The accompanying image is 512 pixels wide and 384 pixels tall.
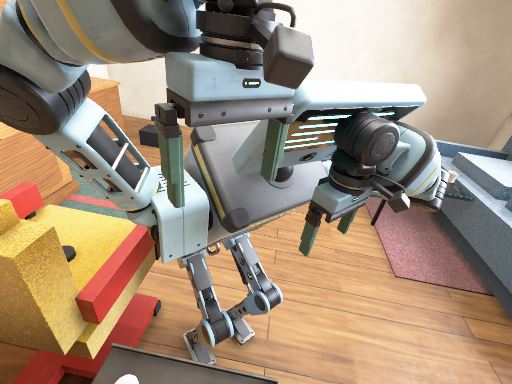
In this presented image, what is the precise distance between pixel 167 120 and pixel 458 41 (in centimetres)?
383.4

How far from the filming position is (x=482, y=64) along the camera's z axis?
288.6 cm

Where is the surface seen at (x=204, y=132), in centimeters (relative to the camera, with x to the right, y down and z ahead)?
(-11.2, -13.0, 55.4)

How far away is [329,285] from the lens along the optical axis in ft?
5.438

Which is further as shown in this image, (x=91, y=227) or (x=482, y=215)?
(x=482, y=215)

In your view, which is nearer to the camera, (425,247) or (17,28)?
(17,28)

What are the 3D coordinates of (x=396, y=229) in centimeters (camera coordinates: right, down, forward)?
(124.3, 33.2, 225.1)

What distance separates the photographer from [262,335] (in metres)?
1.327

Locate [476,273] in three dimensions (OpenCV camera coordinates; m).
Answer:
(1.659, 0.613, 1.914)

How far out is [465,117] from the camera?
3191 mm

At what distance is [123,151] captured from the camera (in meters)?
0.422

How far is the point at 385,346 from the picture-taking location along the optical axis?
1.366m

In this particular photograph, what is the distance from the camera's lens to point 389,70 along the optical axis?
9.970 feet

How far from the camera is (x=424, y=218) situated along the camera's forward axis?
2.466m

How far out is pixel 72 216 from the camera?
1138mm

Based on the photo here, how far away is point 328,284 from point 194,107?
1.697m

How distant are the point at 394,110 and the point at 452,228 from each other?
7.623 ft

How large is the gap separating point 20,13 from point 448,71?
12.741 ft

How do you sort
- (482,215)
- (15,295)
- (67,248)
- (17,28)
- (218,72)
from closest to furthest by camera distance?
1. (218,72)
2. (17,28)
3. (15,295)
4. (67,248)
5. (482,215)

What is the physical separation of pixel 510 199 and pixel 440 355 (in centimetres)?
128.1

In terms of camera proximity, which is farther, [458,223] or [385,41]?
[385,41]

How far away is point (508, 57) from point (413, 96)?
3732 mm

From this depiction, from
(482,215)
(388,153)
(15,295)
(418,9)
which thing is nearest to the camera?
(388,153)
